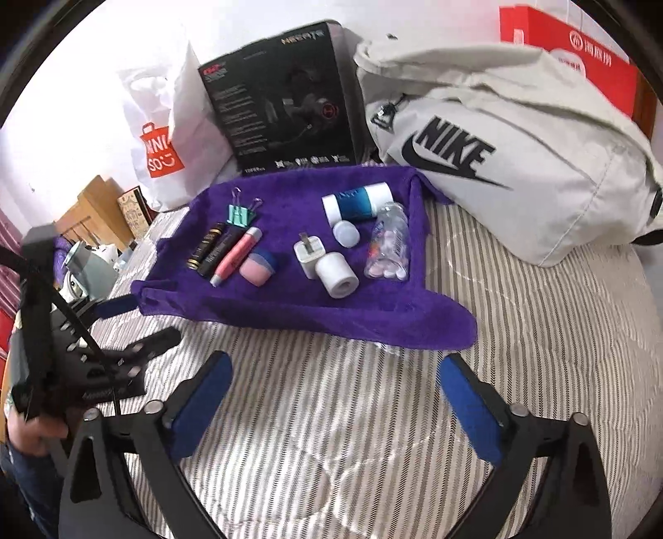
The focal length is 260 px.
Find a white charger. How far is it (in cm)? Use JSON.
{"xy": [309, 249], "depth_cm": 24.0}
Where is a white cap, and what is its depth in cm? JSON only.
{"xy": [346, 232], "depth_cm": 25.5}
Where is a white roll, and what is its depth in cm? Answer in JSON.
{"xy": [337, 275], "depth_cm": 21.9}
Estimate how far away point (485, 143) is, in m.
0.182
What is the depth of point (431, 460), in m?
0.145
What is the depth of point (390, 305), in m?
0.221
